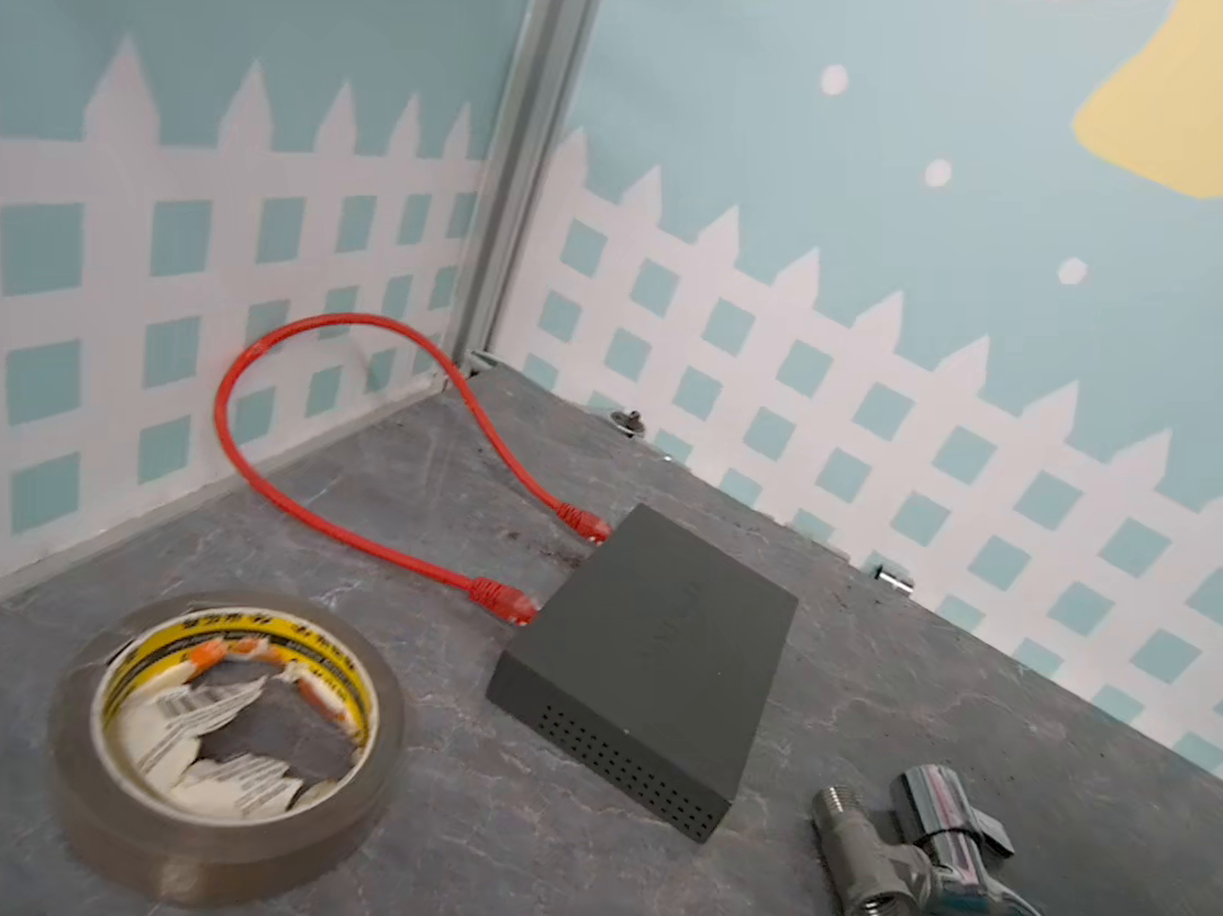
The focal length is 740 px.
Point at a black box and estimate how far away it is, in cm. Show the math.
Position in the image: (643, 667)
Edge pixels: (558, 591), (757, 726)
Size in pixels = sqrt((757 - 558)^2 + (726 - 591)^2) = 240 px
True size: about 9.9 cm
Distance from the camera = focal length * true size / size in pixels = 740 * 9.9 / 240 = 30.5 cm
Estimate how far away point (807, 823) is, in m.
0.310
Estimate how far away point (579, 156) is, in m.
0.515
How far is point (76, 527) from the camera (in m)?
0.335
